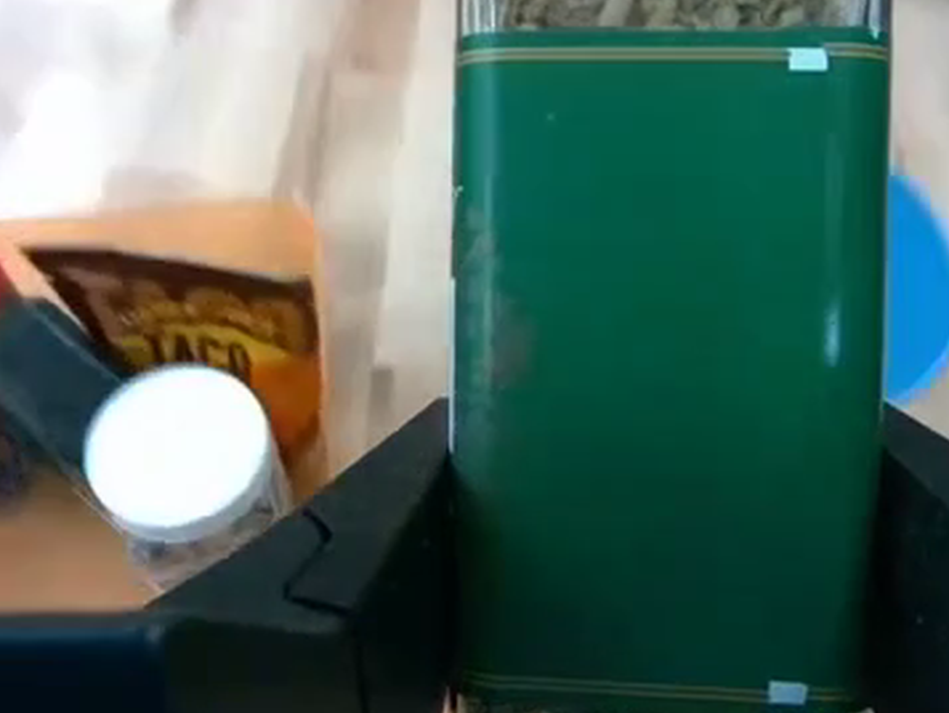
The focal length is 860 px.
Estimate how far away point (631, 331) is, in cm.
8.0
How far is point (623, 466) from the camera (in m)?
0.080
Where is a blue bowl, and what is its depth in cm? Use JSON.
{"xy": [923, 275], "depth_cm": 35.3}
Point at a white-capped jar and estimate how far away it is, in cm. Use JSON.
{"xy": [184, 466], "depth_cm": 22.3}
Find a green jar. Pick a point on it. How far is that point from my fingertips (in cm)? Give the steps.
Where the fingertips would meet: pixel (635, 430), depth ≈ 11.0 cm
Green jar: pixel (673, 110), depth ≈ 7.9 cm
Forward = object depth − fingertip depth = 7.9 − 11.0 = -3.1 cm
Right of the fingertips ≈ 0.1 cm
Down from the fingertips ≈ -3.5 cm
Total distance = √(forward² + right² + down²) = √((-3.1)² + 0.1² + (-3.5)²) = 4.7 cm
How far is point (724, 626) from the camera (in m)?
0.080
